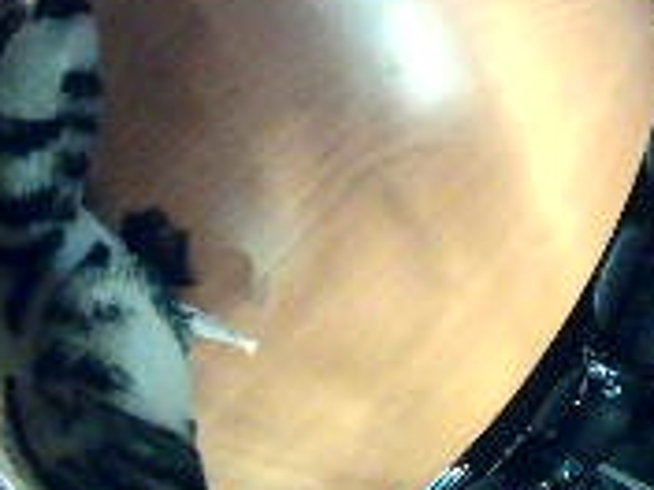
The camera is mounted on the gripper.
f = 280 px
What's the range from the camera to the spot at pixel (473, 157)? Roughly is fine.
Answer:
~0.12 meters
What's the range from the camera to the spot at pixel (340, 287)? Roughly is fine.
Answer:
~0.12 meters
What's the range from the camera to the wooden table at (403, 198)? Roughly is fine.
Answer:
~0.11 meters
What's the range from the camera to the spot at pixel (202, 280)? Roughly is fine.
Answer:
~0.10 meters
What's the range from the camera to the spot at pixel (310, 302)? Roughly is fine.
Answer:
~0.11 meters
